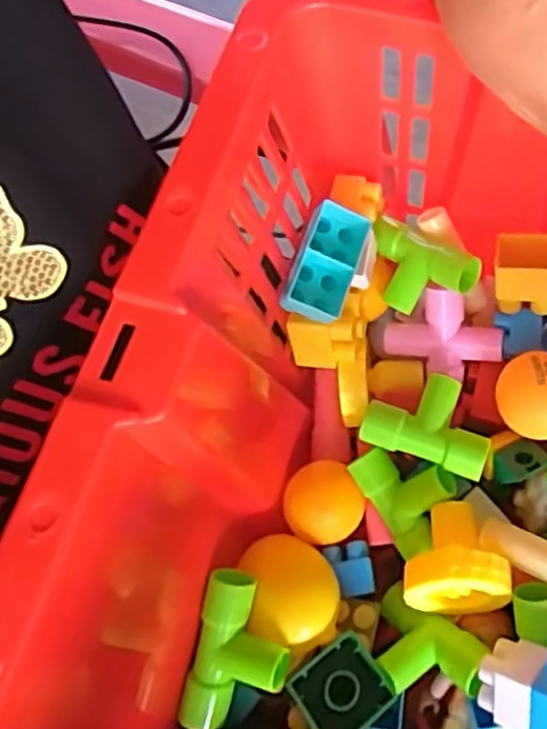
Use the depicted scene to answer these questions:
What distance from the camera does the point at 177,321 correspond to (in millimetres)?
227

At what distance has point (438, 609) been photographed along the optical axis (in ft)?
0.990

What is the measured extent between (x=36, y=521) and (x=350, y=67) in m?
0.199

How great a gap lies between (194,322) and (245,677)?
5.97 inches

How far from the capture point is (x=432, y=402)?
309 mm

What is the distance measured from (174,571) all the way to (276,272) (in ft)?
0.416

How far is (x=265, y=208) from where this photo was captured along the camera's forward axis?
0.276 meters

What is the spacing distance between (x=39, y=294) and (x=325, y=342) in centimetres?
12.1

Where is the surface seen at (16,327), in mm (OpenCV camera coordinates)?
(-79, -14, 249)

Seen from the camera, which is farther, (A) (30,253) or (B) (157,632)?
(B) (157,632)

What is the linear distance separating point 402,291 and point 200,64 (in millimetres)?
192

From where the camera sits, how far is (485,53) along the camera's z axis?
0.687 feet

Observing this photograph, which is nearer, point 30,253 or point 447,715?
point 30,253

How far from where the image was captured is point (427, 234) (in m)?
0.321

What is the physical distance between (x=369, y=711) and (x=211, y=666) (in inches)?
2.52

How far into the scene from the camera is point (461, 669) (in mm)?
288

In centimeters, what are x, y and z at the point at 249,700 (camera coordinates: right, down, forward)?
(-0.5, 13.5, 31.2)

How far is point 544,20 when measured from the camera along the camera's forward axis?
183 millimetres

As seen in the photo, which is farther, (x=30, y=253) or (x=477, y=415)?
(x=477, y=415)

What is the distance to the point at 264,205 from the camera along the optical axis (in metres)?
0.275

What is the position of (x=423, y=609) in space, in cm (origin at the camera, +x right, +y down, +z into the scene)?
(6.6, 10.2, 30.0)
